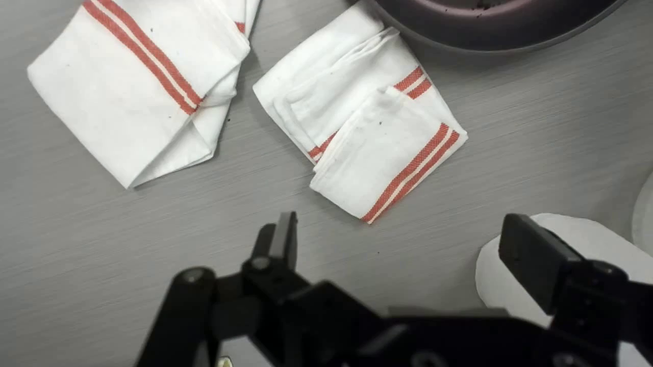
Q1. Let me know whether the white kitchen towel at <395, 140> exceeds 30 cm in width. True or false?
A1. false

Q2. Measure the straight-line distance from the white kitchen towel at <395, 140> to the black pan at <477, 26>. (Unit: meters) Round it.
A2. 0.13 m

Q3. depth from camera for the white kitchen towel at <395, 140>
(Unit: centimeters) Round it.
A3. 40 cm

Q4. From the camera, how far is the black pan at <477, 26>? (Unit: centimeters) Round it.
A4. 35 cm

